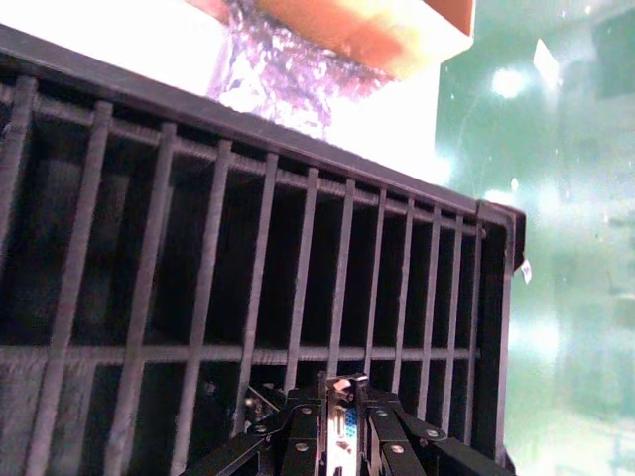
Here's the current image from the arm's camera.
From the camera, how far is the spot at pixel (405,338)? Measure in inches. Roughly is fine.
16 in.

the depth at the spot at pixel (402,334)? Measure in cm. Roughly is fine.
37 cm.

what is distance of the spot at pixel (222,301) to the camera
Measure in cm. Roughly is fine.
31 cm.

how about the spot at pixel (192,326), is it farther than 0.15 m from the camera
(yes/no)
Yes.

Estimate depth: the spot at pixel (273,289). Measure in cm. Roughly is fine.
32 cm.

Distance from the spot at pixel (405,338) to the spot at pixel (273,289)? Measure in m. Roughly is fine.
0.16 m.

